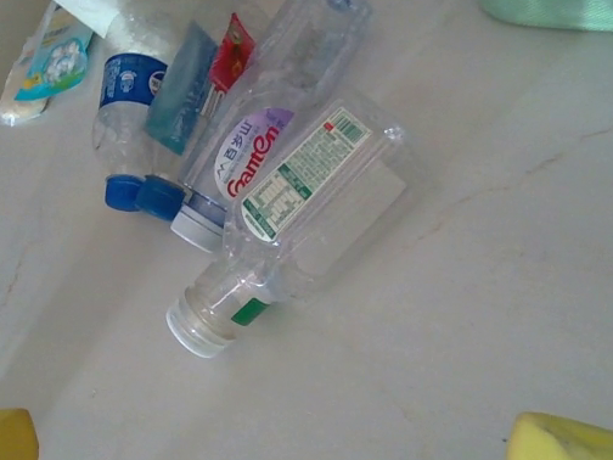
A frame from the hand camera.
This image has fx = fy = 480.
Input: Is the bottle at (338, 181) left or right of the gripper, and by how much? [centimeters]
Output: Best guess: 3.2 cm to the right.
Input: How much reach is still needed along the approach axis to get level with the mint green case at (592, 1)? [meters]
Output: 0.186 m from the fingertips.
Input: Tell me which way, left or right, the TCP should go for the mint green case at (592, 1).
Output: I'm going with right.
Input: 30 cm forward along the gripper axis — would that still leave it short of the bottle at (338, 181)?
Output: no
